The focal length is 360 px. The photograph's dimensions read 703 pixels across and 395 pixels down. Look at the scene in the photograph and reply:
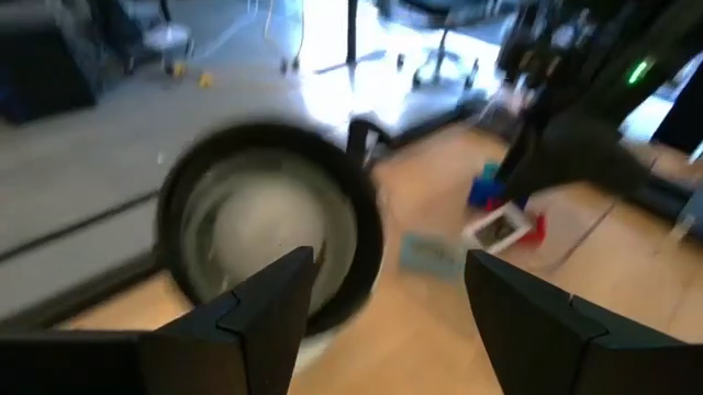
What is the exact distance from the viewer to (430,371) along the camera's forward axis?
27.8cm

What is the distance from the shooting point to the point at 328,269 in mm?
193

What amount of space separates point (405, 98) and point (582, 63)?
7.613ft

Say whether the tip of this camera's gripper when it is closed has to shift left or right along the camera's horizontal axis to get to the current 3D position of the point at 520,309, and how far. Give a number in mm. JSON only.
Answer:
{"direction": "right", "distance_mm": 25}

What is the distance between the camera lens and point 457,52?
2793mm

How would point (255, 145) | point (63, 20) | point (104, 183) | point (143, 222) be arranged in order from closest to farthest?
point (255, 145) → point (143, 222) → point (104, 183) → point (63, 20)

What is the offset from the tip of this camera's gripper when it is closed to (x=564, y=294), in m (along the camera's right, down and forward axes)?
(0.033, 0.000, -0.036)

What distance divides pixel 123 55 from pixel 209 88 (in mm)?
794

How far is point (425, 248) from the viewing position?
363 millimetres

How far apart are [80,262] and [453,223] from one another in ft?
5.058

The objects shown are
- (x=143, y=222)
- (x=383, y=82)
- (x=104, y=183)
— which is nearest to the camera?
(x=143, y=222)

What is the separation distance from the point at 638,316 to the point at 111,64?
11.129 ft

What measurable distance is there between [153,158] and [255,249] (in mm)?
2006

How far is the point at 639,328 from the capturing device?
0.197ft

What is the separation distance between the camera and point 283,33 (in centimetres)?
337.8

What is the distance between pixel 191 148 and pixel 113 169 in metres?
2.008

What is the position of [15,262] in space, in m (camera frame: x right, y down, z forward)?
(-1.309, 0.239, 1.361)

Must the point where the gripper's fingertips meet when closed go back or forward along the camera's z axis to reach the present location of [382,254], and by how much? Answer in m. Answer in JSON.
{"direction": "forward", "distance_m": 0.074}

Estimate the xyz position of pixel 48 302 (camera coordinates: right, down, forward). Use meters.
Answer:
(-0.255, 0.084, 0.293)

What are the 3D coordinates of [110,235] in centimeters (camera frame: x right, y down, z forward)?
(-102.4, 14.4, 147.5)

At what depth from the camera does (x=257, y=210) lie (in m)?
0.180

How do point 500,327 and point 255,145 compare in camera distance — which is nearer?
point 500,327

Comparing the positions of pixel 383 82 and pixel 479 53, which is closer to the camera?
pixel 383 82

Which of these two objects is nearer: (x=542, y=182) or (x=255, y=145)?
(x=255, y=145)

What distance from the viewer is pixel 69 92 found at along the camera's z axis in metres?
2.133

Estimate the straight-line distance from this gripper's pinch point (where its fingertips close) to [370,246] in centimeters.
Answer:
7.9

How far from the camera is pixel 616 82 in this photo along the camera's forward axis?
24.4cm
